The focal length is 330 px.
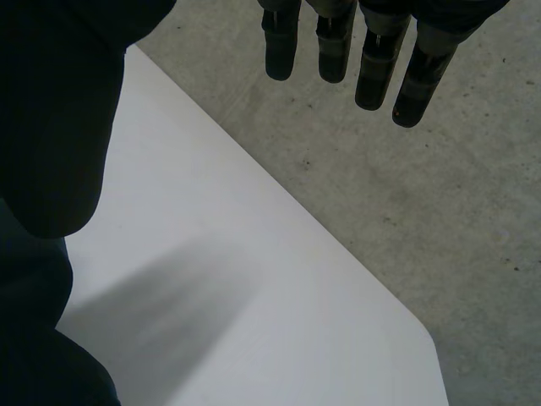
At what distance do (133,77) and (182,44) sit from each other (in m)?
0.163

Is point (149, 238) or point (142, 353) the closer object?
point (142, 353)

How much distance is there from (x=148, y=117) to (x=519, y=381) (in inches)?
34.70

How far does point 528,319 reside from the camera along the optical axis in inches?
25.20

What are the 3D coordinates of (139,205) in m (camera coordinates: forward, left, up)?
(0.375, 0.144, -0.006)

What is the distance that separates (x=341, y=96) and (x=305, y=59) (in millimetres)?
105

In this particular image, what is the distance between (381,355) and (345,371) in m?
0.118

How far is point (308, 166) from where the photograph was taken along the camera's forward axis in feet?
2.354

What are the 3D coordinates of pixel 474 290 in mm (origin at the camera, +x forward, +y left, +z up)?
(661, -415, -181)

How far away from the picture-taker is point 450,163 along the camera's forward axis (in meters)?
0.628

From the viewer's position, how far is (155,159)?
1.544 ft

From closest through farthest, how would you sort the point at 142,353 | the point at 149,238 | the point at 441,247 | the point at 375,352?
1. the point at 142,353
2. the point at 149,238
3. the point at 375,352
4. the point at 441,247

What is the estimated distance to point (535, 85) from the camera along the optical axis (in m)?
0.562

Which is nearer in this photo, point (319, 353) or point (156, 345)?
point (156, 345)

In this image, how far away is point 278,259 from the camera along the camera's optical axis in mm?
485

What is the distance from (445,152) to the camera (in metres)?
0.627

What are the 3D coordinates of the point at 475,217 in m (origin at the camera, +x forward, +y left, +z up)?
(0.634, -0.399, -0.034)

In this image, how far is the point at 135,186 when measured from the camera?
39.4 centimetres

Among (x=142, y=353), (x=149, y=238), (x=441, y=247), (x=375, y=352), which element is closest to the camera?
(x=142, y=353)

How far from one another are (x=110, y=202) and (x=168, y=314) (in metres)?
0.138

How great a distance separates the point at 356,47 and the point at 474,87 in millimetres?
225

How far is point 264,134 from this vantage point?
0.734 metres

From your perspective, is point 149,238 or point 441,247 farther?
point 441,247
